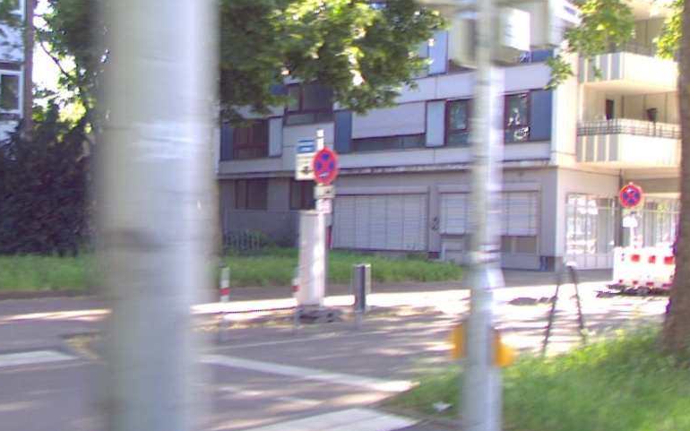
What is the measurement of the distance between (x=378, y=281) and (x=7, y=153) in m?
15.0

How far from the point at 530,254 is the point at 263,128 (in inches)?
657

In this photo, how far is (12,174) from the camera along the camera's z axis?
83.3ft

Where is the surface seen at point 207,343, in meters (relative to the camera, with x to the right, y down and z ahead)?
(-1.73, 1.56, 11.18)

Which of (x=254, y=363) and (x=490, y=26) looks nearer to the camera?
(x=490, y=26)

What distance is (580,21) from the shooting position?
19.7 meters

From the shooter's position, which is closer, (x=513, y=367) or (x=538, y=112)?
(x=513, y=367)

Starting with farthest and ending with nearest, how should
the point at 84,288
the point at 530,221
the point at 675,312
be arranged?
1. the point at 530,221
2. the point at 84,288
3. the point at 675,312

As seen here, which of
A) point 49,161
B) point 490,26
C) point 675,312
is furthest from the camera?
point 49,161

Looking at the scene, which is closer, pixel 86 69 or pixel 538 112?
pixel 86 69

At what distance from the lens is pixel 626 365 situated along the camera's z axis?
27.9ft

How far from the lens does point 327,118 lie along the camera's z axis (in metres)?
39.8

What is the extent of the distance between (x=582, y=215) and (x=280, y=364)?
27048mm

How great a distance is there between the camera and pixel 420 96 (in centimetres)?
3722

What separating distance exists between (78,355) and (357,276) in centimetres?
597

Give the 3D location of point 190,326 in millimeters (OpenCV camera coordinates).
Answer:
(-2320, 1622, 13342)

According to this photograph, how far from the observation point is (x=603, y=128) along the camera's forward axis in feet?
113

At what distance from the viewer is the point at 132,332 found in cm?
1230

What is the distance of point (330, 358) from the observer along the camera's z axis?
10097mm

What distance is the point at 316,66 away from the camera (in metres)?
21.0

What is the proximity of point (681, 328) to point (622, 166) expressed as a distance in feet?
97.0

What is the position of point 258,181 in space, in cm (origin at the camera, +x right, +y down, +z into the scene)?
(-442, -166, 4564)

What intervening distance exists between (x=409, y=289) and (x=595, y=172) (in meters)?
17.2
